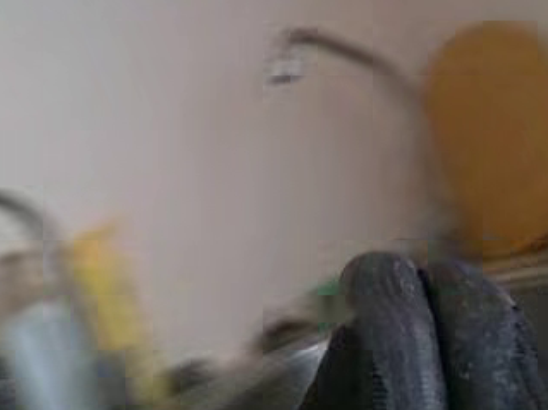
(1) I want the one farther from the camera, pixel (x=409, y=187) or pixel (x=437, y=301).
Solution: Pixel (x=409, y=187).
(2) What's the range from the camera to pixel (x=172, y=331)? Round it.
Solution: Roughly 79 cm.
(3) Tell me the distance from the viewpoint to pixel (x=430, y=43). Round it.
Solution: Roughly 90 cm.
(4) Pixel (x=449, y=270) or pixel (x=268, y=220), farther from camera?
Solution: Pixel (x=268, y=220).
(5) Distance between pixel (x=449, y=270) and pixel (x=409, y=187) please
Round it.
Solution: Roughly 85 cm.
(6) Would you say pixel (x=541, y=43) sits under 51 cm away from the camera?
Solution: No.
